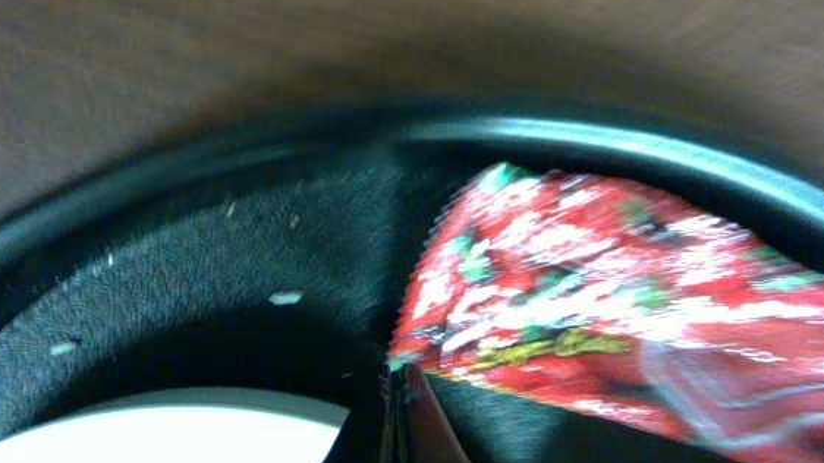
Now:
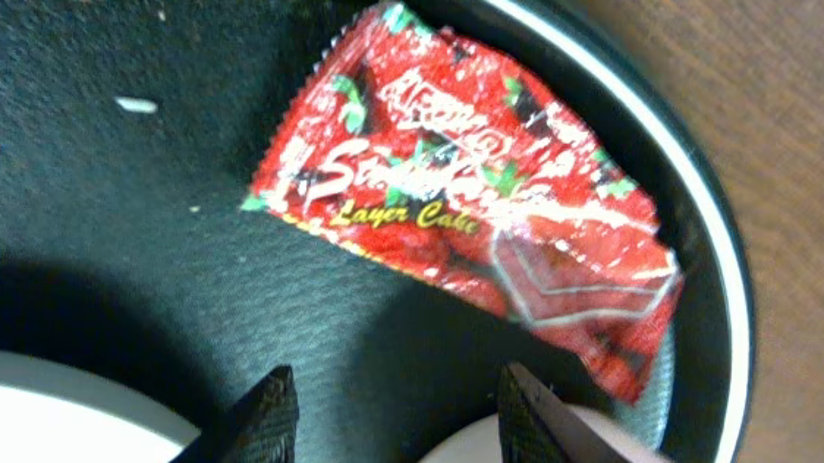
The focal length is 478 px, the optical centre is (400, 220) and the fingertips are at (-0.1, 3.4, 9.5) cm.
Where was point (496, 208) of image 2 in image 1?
[645, 324]
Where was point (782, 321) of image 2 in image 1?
out of view
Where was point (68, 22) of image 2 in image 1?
[226, 248]
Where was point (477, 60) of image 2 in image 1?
[589, 191]
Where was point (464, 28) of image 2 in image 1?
[569, 167]
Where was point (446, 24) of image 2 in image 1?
[550, 168]
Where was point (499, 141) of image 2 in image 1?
[631, 259]
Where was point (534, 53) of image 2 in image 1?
[647, 170]
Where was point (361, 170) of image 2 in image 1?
[490, 315]
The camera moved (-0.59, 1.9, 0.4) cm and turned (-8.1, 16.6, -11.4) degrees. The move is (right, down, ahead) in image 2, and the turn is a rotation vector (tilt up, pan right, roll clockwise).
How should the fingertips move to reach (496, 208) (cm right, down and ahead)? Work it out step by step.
Match in image 1: (645, 324)
Lens distortion: small
With the camera's turn undone = (645, 324) rotated by (8.1, -16.6, 11.4) degrees = (470, 277)
Disparity in y = 277 - 208 = 69 px
Pixels from centre = 277 - 220 = 57 px
Depth = (focal length * move down - pixels from centre * move ahead) / disparity = (478 * 1.9 - 57 * 0.4) / 69 = (908.2 - 22.8) / 69 = 885.4 / 69 = 12.8 cm
Right of the camera = (x - centre x) * depth / focal length = (496 - 400) * 12.8 / 478 = 2.6 cm
Down from the camera = (y - centre y) * depth / focal length = (208 - 220) * 12.8 / 478 = -0.3 cm
Offset = (right, down, depth) - fingertips = (2.6, -0.3, 12.8) - (-0.1, 3.4, 9.5) = (2.7, -3.7, 3.3) cm
If I closed now, would that point be between the fingertips? no
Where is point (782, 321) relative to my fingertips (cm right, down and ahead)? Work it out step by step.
Match in image 1: out of view, so can't triangulate
Depth by eye: about 19.6 cm
Right of the camera: about 15.9 cm
Down from the camera: about 4.2 cm
Offset = (right, down, depth) - fingertips = (15.9, 4.2, 19.6) - (-0.1, 3.4, 9.5) = (16.0, 0.8, 10.1) cm
If I closed now, would that point be between the fingertips? no
